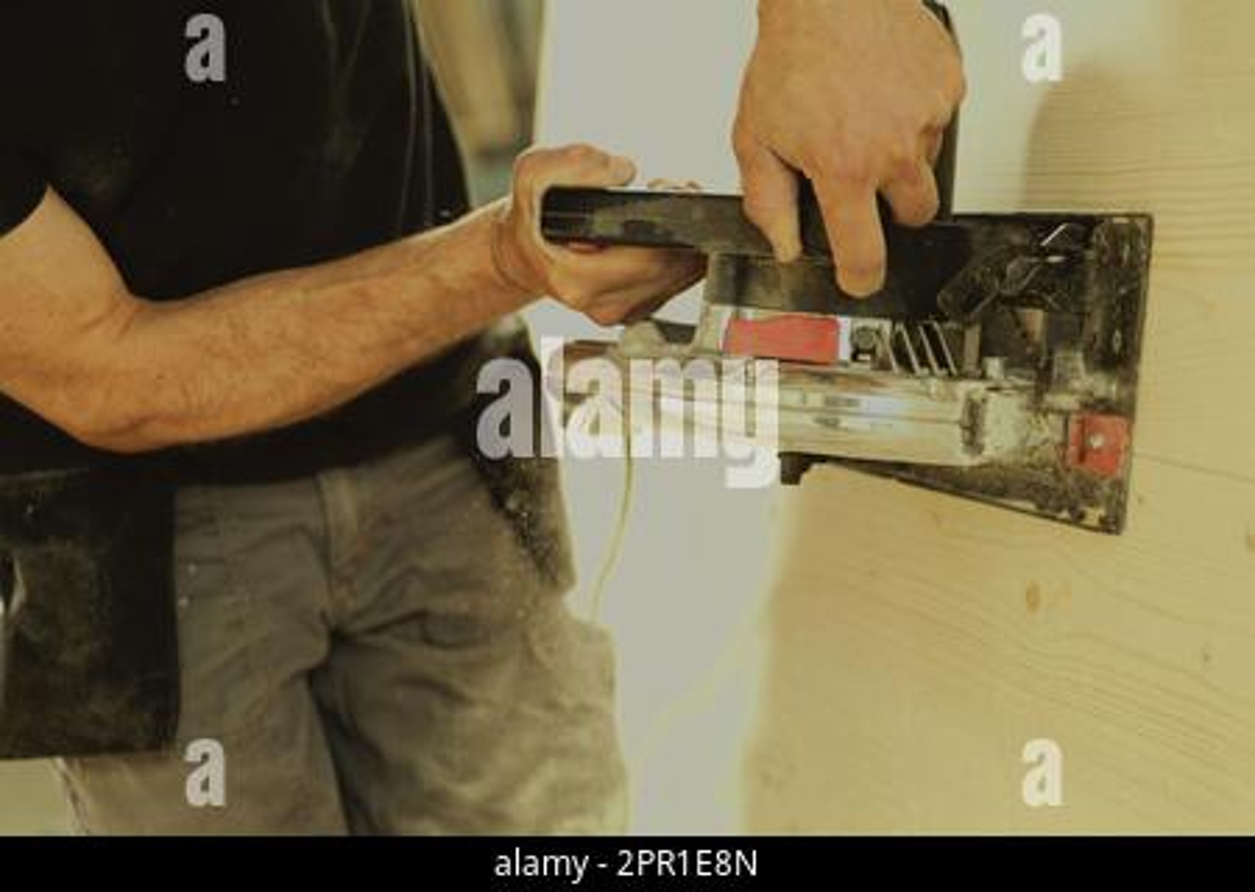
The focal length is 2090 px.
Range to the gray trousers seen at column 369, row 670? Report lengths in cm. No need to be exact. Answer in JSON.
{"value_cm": 126}
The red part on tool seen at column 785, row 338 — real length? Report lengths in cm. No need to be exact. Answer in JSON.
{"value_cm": 6}
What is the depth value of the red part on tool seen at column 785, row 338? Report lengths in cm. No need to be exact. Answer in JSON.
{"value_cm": 100}
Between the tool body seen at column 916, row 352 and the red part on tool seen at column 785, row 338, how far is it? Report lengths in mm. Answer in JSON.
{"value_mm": 62}
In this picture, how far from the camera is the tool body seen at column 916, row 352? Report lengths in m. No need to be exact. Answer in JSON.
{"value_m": 0.99}
